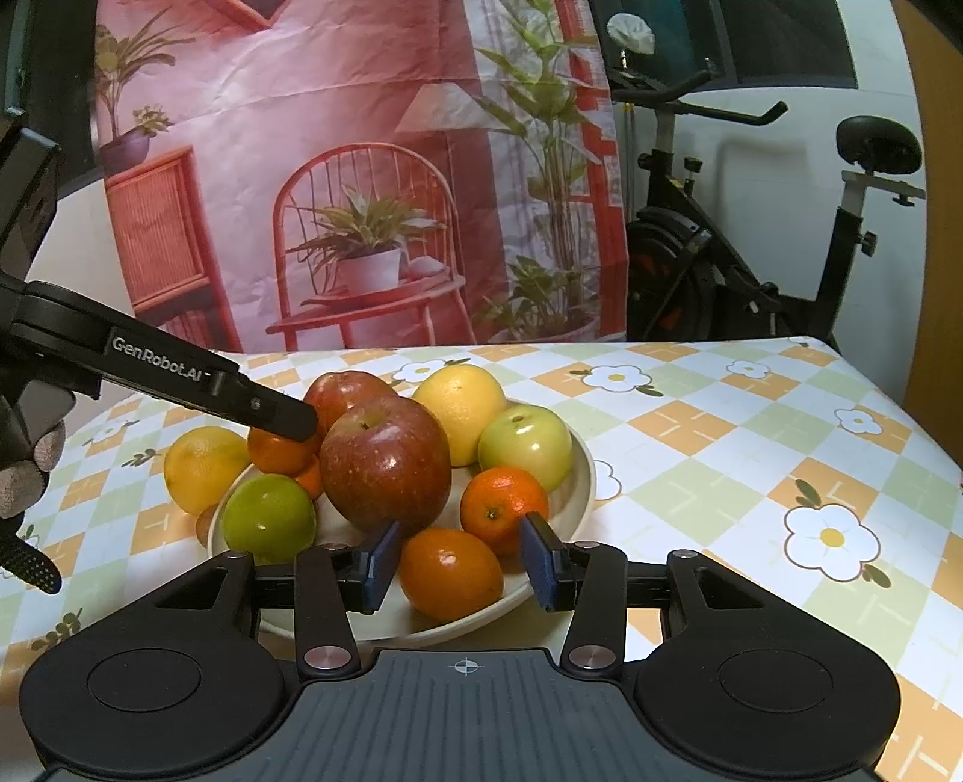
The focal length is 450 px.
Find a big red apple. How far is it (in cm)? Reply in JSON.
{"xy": [383, 457], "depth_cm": 17.7}
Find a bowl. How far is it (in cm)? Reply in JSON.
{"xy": [389, 622], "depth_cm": 15.8}
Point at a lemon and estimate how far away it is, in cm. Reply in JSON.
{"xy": [205, 460], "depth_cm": 22.9}
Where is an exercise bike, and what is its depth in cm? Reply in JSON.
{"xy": [693, 289], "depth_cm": 106.0}
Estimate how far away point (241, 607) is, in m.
0.068
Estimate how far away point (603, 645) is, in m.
0.060
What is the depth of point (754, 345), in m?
0.375
